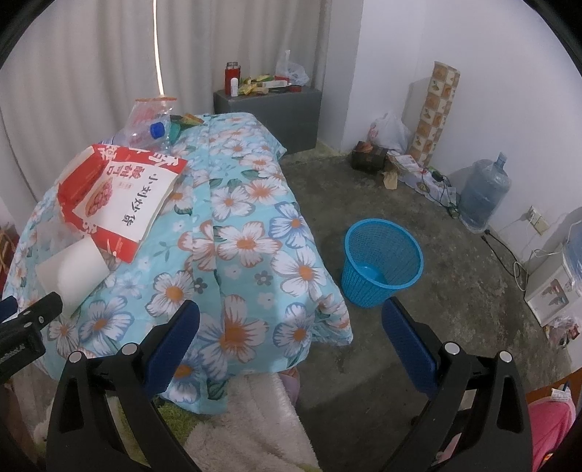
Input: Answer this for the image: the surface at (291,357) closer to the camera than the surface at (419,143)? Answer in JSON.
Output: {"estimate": true}
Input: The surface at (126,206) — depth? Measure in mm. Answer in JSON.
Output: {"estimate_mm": 239}
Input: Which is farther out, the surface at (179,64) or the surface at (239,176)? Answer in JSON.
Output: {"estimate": "surface at (179,64)"}
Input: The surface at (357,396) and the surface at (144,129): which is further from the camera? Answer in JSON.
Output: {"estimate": "surface at (357,396)"}
